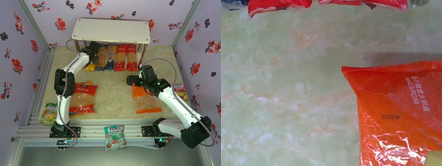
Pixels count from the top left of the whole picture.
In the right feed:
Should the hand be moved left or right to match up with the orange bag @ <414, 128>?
right
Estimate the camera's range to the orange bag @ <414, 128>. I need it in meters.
0.198 metres
